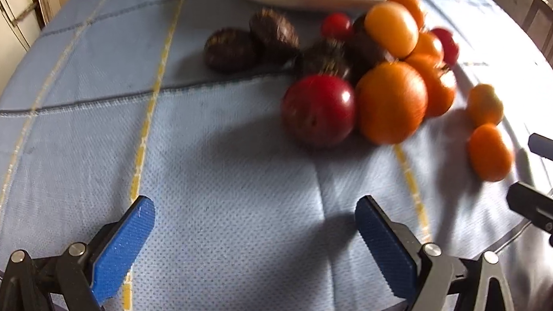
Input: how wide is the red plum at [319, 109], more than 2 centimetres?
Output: Yes
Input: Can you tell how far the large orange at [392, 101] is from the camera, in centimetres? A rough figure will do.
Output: 11 centimetres
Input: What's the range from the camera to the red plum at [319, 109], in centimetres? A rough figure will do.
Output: 12 centimetres
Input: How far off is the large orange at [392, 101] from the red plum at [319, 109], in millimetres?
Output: 39 millimetres
